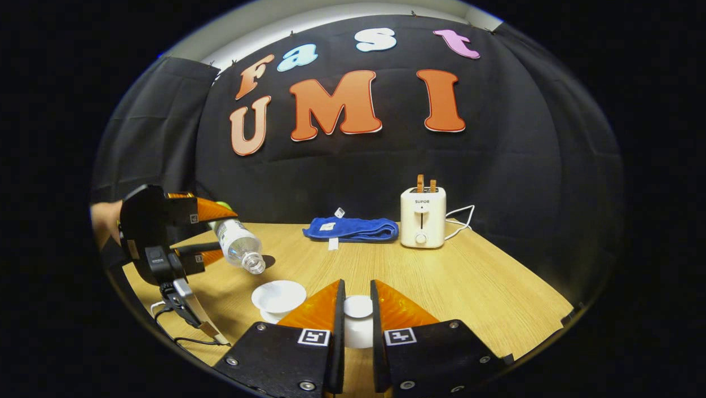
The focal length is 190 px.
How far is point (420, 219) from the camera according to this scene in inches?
16.84

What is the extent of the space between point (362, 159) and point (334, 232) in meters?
0.317

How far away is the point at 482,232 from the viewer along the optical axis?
56.9 centimetres

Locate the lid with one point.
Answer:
[358,306]

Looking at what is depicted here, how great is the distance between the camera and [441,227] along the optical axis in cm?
41.4

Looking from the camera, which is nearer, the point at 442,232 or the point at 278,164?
the point at 442,232

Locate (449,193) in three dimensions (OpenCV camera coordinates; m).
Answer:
(0.352, -0.025, 0.597)

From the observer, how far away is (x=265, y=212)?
32.68 inches

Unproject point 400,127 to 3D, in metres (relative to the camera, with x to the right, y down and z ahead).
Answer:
(0.167, -0.287, 0.582)

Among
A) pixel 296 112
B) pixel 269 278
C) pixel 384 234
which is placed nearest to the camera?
pixel 269 278

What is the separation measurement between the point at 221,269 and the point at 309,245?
0.954 ft

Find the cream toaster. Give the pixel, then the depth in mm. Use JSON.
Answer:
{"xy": [422, 218], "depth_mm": 425}

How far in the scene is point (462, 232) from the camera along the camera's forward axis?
0.500 meters

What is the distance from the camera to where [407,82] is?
51.5cm

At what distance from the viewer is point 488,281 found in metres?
0.234

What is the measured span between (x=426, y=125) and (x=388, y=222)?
0.407 metres

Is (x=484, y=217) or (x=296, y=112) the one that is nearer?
(x=484, y=217)

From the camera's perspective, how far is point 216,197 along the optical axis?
808 millimetres

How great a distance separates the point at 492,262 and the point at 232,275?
0.614 meters
